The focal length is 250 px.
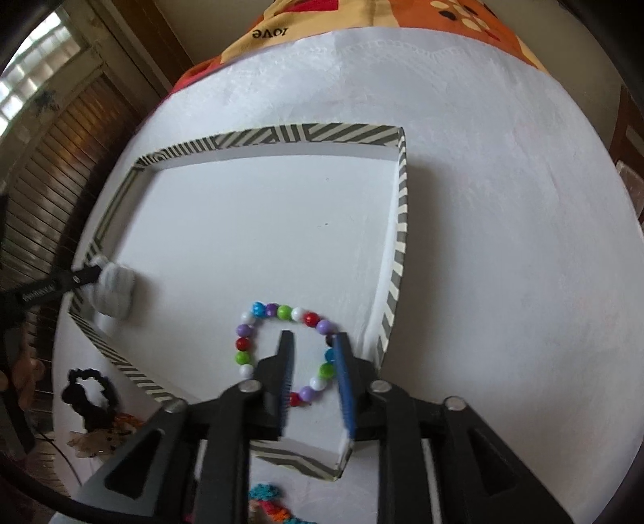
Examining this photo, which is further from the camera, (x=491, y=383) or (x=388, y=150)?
(x=388, y=150)

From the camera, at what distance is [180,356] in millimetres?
169

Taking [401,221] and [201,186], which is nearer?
[401,221]

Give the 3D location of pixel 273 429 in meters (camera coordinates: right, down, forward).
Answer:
(-0.011, 0.045, 0.062)

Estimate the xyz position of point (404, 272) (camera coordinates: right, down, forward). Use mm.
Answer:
(61, -2, 153)

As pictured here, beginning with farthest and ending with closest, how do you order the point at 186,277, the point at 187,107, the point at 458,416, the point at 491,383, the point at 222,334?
the point at 187,107 > the point at 186,277 > the point at 222,334 > the point at 491,383 > the point at 458,416

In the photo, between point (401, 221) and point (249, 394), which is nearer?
point (249, 394)

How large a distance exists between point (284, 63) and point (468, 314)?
328 millimetres

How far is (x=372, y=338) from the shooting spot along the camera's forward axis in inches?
5.46

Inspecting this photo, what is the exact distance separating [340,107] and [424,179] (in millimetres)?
114

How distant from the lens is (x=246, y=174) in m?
0.218

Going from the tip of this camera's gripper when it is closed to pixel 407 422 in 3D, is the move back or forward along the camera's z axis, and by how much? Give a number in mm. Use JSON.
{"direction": "back", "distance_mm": 72}

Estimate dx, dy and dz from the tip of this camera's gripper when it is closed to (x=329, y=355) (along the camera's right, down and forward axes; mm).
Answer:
(10, 11, 12)

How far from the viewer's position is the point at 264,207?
0.648 feet

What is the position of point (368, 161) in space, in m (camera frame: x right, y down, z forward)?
(0.049, -0.096, 0.190)

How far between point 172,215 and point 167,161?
0.305ft

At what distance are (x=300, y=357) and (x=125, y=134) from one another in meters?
0.661

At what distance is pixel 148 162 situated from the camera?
0.259 m

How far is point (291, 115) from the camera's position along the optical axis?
0.721 ft

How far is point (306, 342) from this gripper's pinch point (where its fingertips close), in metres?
0.022

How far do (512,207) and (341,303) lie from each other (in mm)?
164

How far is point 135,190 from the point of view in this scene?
0.853 ft

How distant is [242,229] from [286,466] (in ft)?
0.563

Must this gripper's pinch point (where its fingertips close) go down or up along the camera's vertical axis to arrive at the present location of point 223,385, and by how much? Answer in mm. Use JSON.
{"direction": "down", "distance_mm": 40}

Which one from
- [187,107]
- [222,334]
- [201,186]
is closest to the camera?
[222,334]

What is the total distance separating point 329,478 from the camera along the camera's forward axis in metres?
0.087

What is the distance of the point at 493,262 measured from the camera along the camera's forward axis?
0.139m
